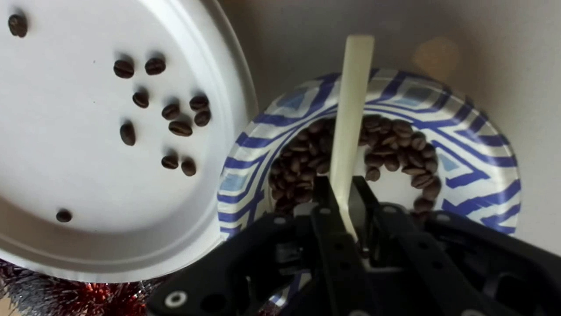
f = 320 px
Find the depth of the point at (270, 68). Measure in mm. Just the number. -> 169
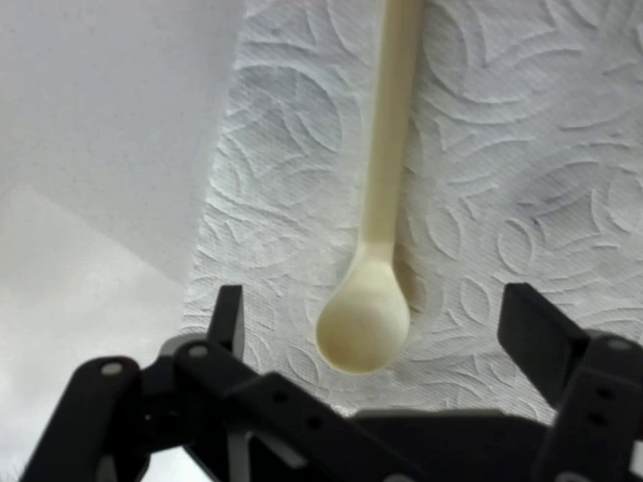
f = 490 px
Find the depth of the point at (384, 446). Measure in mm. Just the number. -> 78
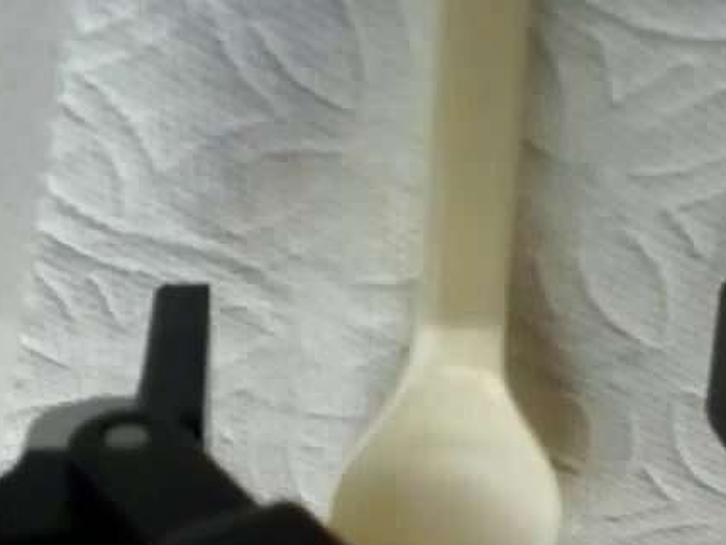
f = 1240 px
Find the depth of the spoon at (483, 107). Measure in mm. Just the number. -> 155
